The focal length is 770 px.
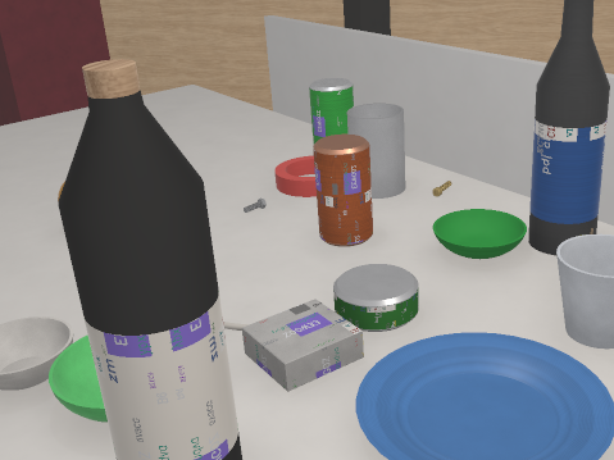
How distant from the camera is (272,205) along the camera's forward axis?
3.479ft

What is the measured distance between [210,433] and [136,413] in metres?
0.05

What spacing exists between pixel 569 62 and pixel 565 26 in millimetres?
37

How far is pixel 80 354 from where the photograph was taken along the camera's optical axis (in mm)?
703

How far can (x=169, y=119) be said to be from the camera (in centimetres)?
148.8

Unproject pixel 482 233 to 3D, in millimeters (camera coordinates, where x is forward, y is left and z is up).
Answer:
(917, -210, -5)

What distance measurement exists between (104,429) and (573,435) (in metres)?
0.38

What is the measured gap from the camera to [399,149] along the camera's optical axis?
1.04 meters

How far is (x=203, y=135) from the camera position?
1382 millimetres

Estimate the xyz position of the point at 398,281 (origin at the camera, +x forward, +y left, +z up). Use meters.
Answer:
(0.765, -0.090, -0.051)

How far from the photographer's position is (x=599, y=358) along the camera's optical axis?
0.68 metres

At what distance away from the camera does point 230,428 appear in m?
0.54

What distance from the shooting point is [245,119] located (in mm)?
1453

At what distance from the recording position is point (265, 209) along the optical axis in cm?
105.0

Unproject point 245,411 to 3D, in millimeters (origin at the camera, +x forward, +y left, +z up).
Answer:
(651, 51, -153)
